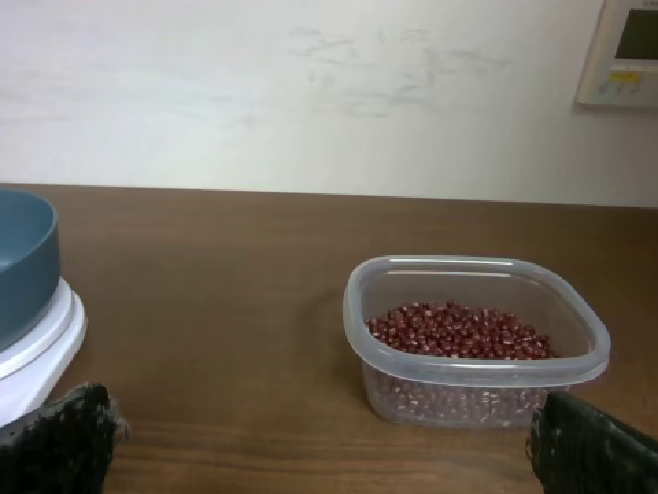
(1) How far is the point at (318, 62) away from the point at (418, 446)?
A: 181 mm
B: 283 mm
C: 693 mm
D: 443 mm
Solution: D
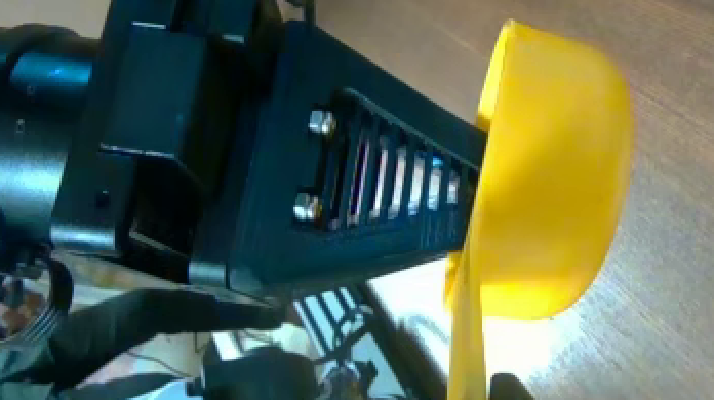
(2) How far is the point at (124, 218) away from the point at (93, 120) (millimetres)? No need to be exact.
Solution: 21 mm
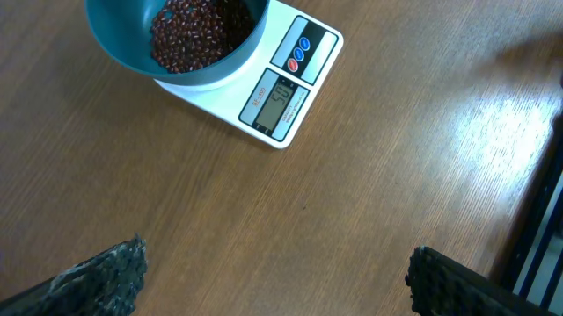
(3) How far is the point at (358, 101) away from the point at (478, 71)?
A: 91 mm
B: 234 mm
C: 145 mm
D: 375 mm
Solution: C
